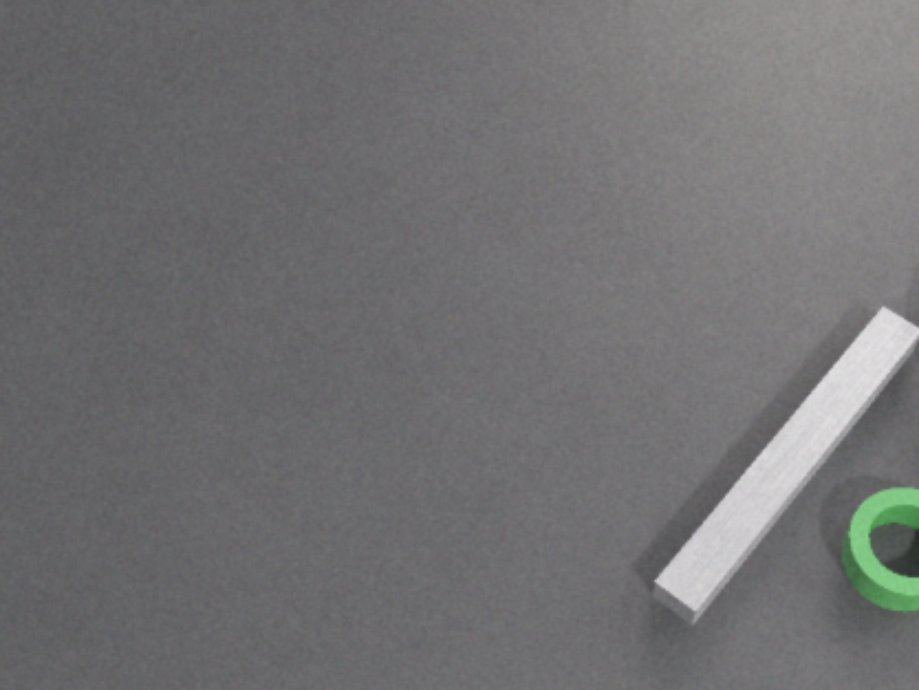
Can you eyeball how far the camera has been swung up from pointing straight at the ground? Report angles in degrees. 32
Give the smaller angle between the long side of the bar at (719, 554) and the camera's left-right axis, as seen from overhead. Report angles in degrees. 48
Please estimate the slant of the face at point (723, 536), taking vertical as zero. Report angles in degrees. 90
